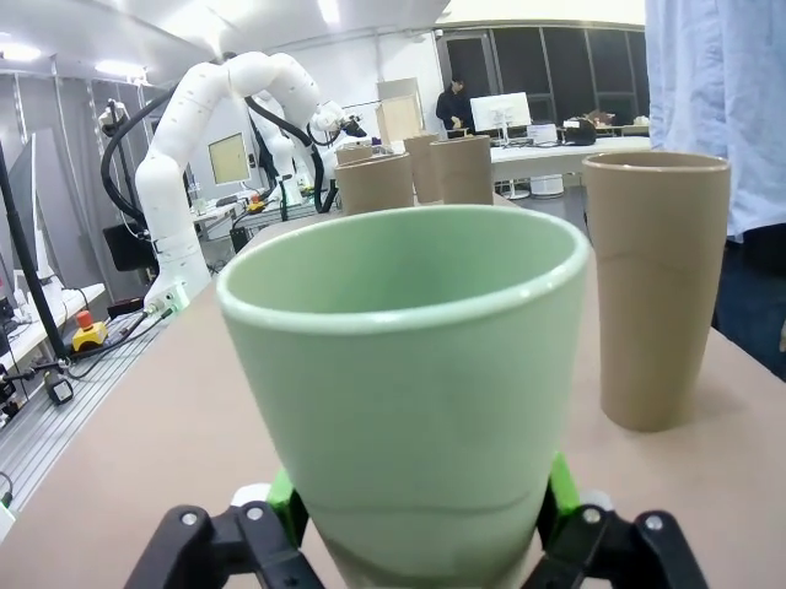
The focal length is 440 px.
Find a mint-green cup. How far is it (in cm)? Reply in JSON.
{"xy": [405, 369], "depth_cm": 6.1}
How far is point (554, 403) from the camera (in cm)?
7.7
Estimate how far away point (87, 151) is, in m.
3.87
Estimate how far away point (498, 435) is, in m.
0.07
